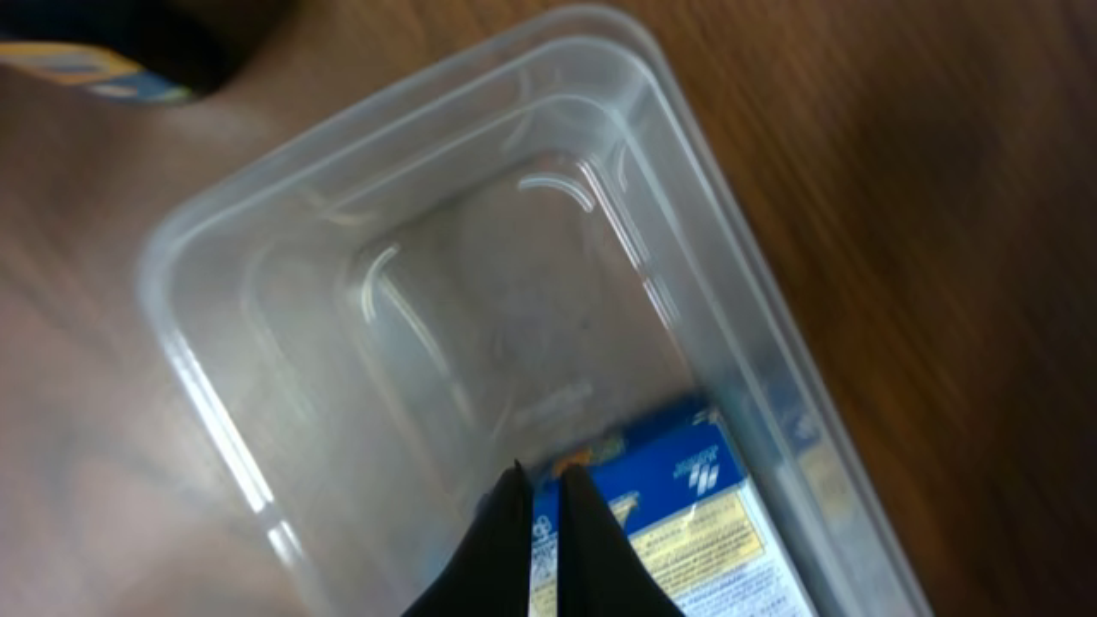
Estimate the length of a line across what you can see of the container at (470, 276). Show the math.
Actual size ≈ 23.5 cm
Edges: (270, 536), (777, 293)
Size in pixels = √((777 - 270)² + (536 - 293)²) = 562 px
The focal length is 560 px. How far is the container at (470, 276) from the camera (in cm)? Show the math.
Depth = focal length · actual size / size in pixels = 560 · 23.5 / 562 = 23.4 cm
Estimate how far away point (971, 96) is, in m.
0.222
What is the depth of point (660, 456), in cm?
21.0
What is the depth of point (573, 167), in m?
0.222
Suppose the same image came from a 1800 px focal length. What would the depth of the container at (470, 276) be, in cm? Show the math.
Depth = focal length · actual size / size in pixels = 1800 · 23.5 / 562 = 75.3 cm
